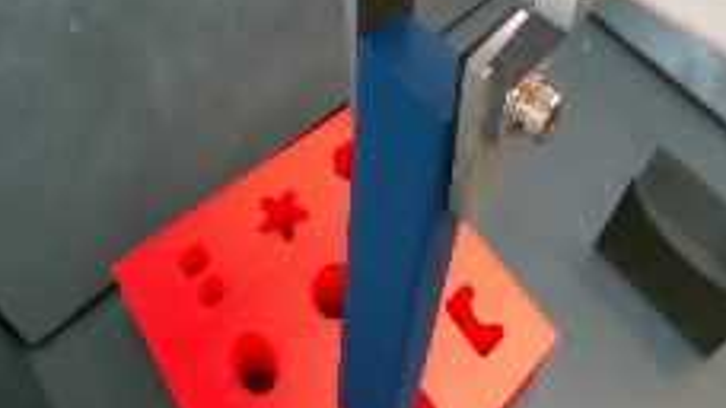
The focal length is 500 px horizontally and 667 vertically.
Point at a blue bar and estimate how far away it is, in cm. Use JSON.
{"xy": [402, 224], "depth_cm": 15.1}
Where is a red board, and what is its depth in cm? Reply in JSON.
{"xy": [237, 304], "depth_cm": 34.9}
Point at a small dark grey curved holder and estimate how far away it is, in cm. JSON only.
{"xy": [676, 266], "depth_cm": 41.3}
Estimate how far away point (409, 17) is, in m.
0.145
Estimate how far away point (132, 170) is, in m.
0.391
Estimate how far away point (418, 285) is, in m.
0.159
